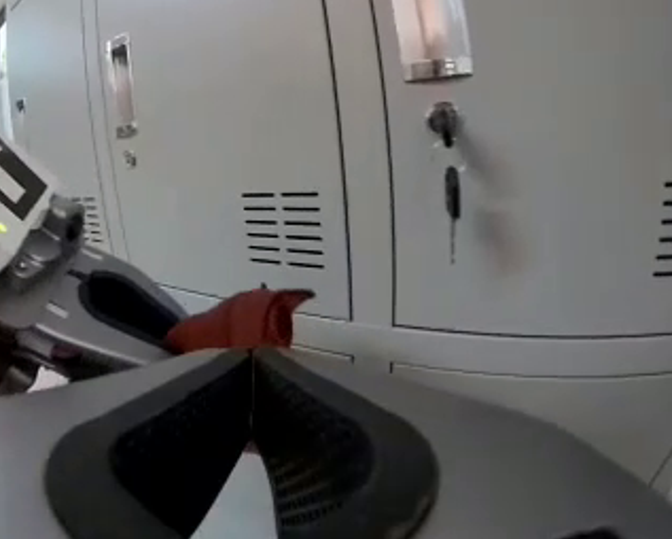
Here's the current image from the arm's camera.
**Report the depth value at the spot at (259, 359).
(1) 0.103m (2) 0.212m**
1

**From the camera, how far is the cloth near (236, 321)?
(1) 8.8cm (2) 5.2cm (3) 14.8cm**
3

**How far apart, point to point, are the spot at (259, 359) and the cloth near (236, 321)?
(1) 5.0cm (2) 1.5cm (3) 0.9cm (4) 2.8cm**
1

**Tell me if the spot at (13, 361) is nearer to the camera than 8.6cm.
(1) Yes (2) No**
2

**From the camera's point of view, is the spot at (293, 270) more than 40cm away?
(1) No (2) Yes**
1

